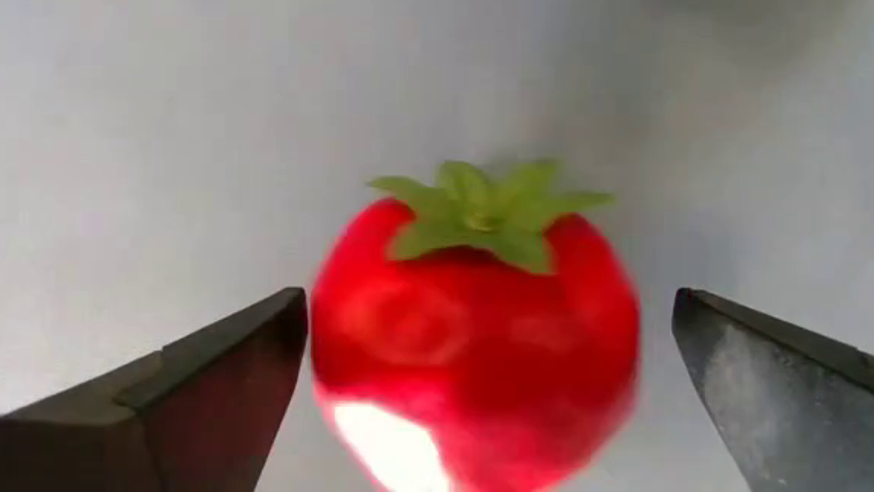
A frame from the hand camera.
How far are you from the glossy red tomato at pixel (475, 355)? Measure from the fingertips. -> 22 millimetres.
